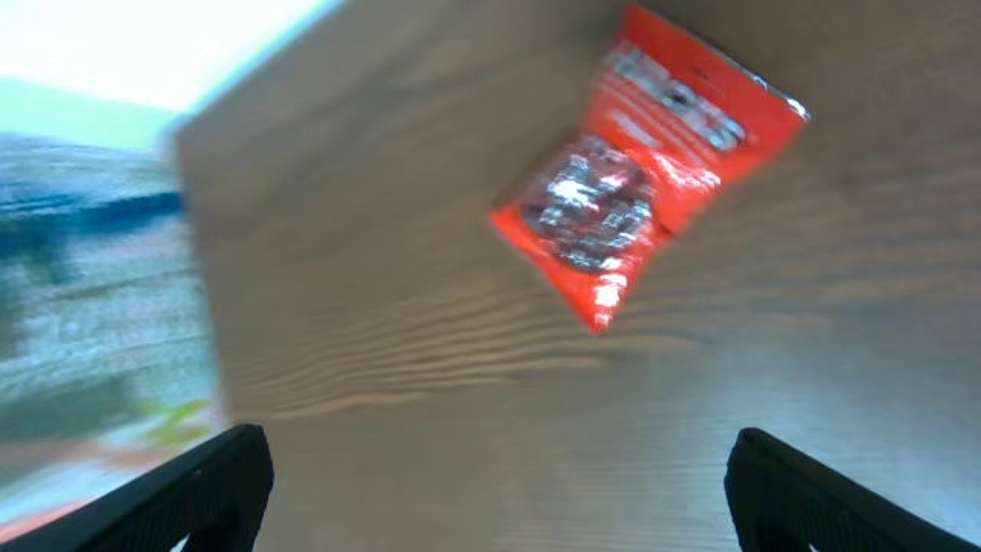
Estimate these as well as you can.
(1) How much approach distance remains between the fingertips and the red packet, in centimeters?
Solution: 20.7 cm
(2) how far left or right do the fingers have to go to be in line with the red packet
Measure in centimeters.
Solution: right: 8.4 cm
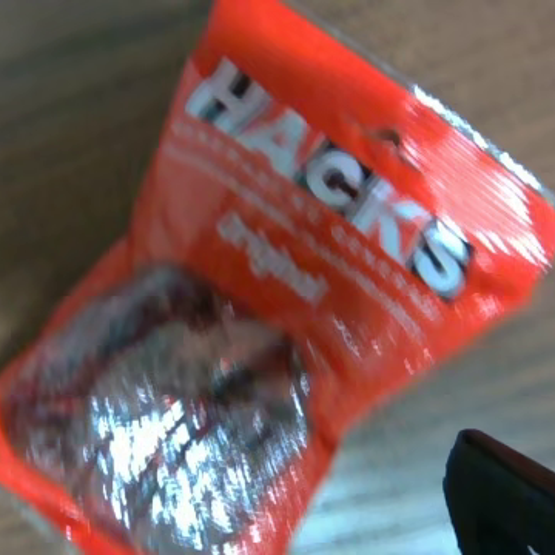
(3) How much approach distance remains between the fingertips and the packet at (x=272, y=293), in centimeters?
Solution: 4.3 cm
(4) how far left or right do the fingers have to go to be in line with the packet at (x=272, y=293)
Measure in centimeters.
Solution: right: 1.6 cm
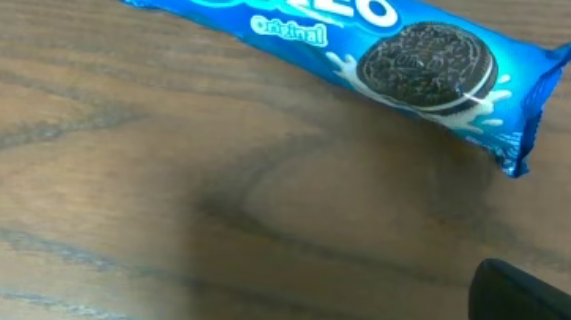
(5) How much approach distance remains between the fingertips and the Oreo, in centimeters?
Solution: 11.7 cm
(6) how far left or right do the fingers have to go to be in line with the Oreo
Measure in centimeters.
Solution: right: 4.9 cm
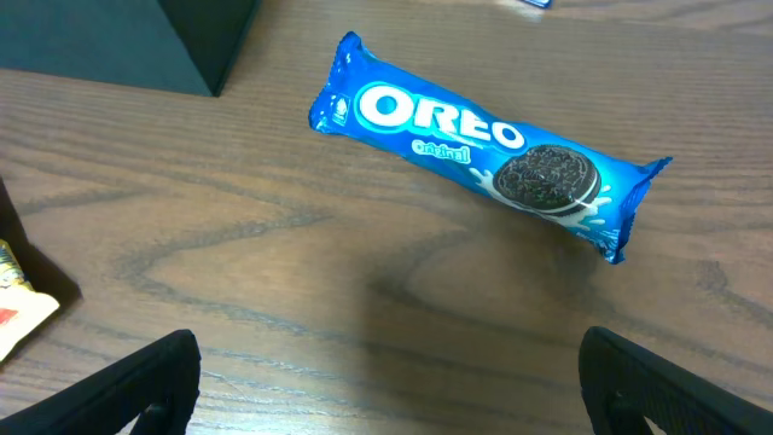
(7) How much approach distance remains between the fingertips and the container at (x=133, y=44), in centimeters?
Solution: 16.7 cm
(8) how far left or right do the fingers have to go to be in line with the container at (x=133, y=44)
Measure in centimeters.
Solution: left: 14.2 cm
